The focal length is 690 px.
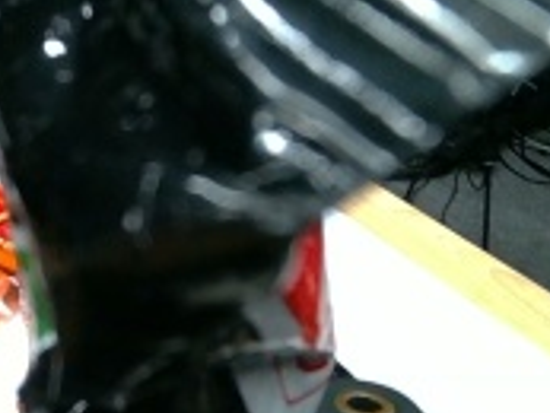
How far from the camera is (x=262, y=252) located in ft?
0.168

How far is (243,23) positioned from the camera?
51mm

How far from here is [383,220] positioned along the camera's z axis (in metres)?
0.564

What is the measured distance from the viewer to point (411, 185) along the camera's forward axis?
6.037 feet

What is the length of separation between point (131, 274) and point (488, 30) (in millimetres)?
29

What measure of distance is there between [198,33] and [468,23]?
1.8cm

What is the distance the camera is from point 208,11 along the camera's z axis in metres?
0.051

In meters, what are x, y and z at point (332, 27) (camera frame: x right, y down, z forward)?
(0.004, -0.012, 0.050)

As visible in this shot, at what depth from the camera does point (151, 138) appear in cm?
5.2

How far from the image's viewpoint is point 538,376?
1.456 feet

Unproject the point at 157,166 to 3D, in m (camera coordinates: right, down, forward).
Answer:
(-0.009, -0.003, 0.051)

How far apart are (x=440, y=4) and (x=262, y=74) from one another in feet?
0.040

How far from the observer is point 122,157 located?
0.169ft

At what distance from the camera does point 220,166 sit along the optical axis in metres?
0.050

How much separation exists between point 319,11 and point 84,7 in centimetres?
1.9

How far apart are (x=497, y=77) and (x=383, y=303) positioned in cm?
44.0

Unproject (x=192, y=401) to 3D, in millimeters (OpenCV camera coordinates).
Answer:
(-7, 17, 58)
